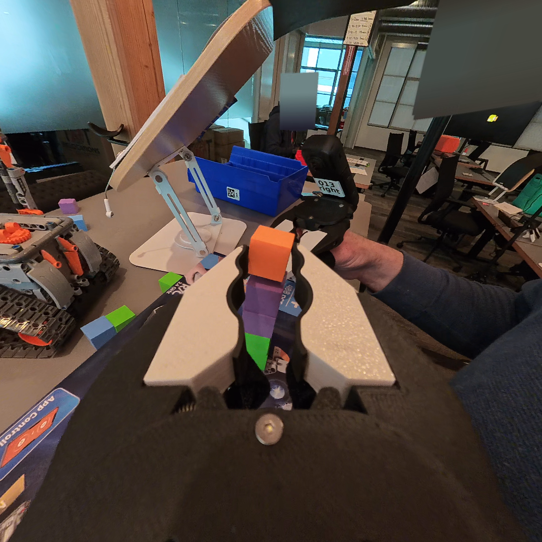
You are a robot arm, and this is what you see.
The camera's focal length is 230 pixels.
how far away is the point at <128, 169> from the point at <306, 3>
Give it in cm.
Roughly 37.9 cm in a straight line.
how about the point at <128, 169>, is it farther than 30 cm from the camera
no
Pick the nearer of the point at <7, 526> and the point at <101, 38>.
The point at <7, 526>.
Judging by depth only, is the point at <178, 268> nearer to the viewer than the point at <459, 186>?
yes
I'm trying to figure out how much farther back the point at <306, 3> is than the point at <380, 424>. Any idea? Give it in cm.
Roughly 29.4 cm farther from the camera.
